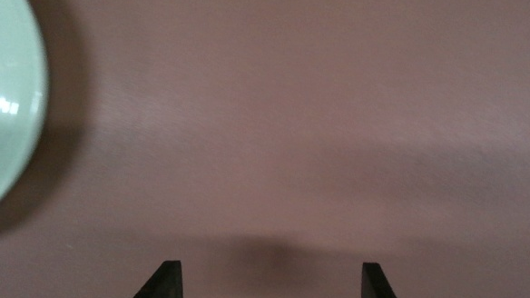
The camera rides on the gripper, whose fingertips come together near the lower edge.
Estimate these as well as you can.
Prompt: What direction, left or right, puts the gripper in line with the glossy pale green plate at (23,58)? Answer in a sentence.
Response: To grasp the glossy pale green plate at (23,58), the jaws have to slide left.

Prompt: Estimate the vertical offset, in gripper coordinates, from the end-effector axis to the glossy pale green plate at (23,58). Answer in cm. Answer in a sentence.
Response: In the gripper's own frame, the vertical correction needed to align with the glossy pale green plate at (23,58) is 11.1 centimetres up.

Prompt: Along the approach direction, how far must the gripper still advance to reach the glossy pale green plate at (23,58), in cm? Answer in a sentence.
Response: The gripper's remaining advance to be level with the glossy pale green plate at (23,58) is 3.8 centimetres.

